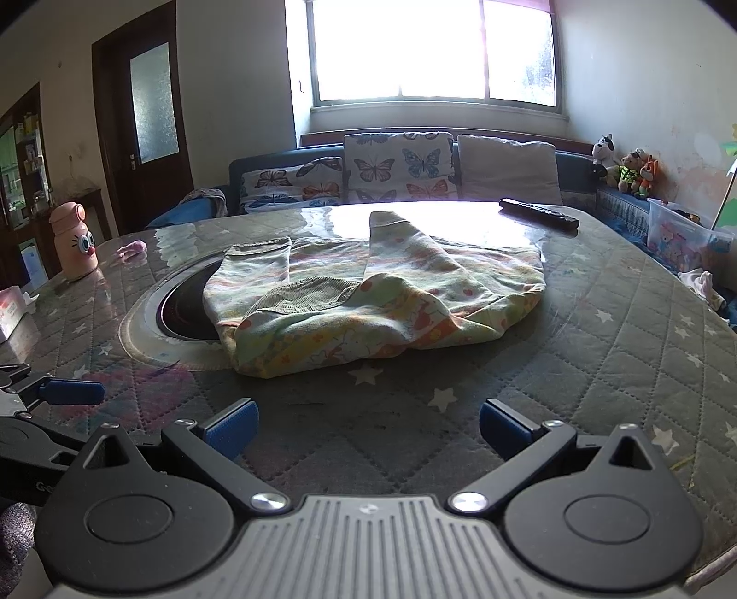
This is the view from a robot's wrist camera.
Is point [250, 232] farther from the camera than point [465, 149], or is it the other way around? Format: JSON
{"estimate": "point [465, 149]"}
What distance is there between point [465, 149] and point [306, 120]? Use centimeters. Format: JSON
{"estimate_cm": 116.1}
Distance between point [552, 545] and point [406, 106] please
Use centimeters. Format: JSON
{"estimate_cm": 268.5}
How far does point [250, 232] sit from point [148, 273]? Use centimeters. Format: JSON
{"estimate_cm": 19.2}
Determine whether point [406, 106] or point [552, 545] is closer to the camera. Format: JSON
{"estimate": "point [552, 545]"}
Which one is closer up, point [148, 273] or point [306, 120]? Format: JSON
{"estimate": "point [148, 273]"}
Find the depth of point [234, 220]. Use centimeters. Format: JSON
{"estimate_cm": 64.5}
